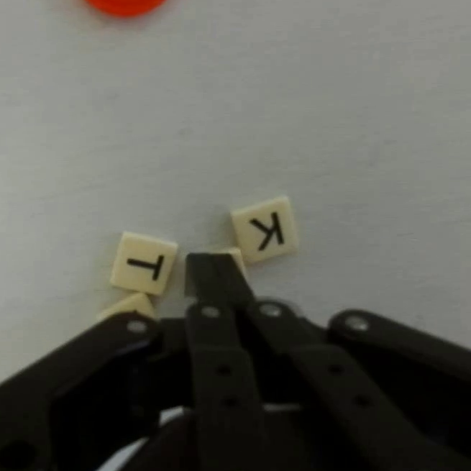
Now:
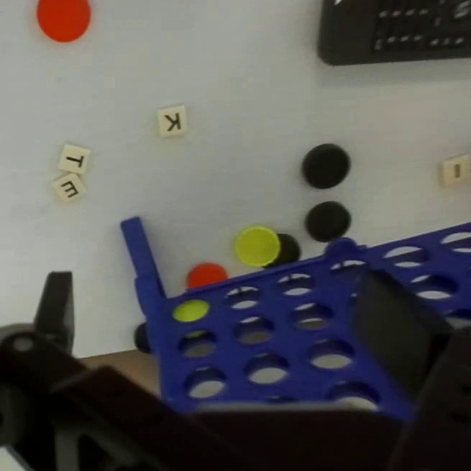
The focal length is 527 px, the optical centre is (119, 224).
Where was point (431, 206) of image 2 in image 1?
out of view
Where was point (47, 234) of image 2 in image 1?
hidden
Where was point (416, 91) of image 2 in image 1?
out of view
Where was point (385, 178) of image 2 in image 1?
out of view
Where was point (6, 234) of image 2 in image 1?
hidden
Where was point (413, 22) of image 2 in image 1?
out of view
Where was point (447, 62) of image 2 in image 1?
out of view
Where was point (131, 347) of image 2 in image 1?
out of view
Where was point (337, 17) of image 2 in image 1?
out of view
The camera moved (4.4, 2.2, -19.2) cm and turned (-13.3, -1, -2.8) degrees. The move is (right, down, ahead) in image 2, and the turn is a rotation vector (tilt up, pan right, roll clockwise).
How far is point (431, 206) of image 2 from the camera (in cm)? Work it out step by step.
Same point in image 1: out of view, so can't triangulate
Depth ≈ 39.2 cm
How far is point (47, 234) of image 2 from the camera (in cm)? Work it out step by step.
Same point in image 1: hidden, so can't triangulate
Depth ≈ 40.3 cm
